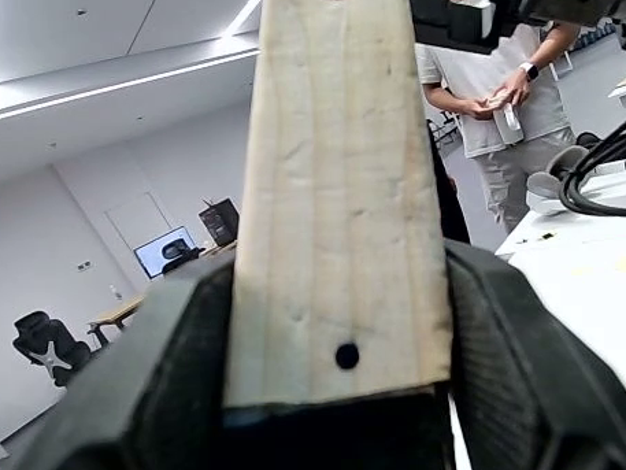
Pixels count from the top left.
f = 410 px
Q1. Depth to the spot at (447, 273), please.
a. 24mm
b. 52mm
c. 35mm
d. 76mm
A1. d

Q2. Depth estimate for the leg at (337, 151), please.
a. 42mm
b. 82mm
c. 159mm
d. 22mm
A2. b

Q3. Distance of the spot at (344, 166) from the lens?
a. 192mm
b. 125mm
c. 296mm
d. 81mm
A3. d

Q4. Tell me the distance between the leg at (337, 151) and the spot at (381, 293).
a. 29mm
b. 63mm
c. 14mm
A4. a

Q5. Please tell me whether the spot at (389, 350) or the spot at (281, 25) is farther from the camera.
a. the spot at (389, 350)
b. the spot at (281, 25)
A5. b

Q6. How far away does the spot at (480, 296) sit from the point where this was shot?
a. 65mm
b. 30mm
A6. a

